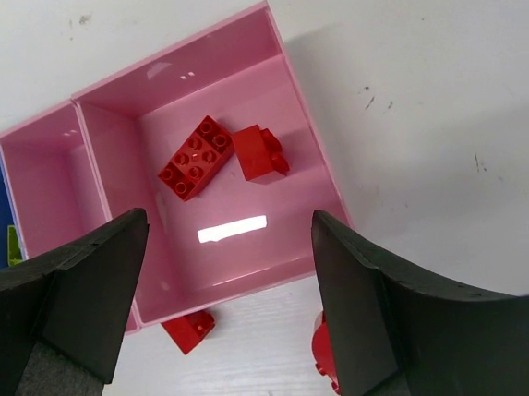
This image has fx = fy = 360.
Input: Is the horizontal gap from the narrow pink bin @ x=43, y=153 to the left edge bigger than half the image width?
Output: No.
Input: After flipping this image so left swaps with right, is the narrow pink bin @ x=43, y=153 on the left or right?
Output: Right.
